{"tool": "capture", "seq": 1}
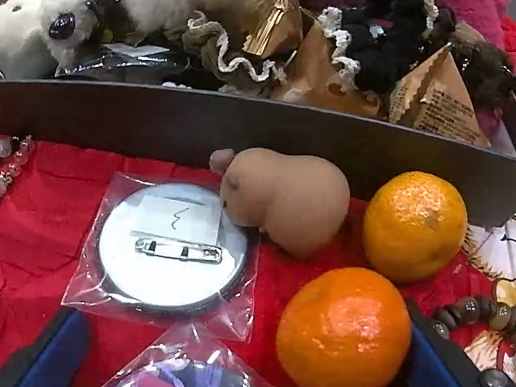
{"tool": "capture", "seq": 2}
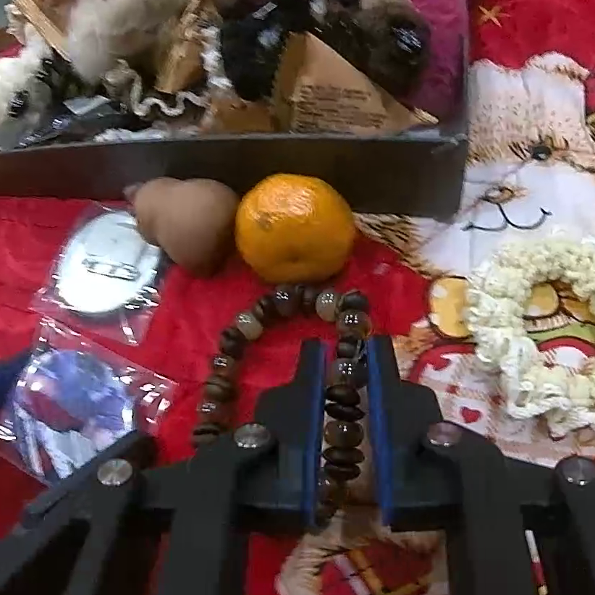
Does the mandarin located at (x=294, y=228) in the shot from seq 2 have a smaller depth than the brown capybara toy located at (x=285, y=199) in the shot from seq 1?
no
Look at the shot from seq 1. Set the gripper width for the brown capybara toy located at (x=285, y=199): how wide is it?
approx. 27 millimetres
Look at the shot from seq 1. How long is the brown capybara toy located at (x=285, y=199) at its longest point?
approx. 49 millimetres
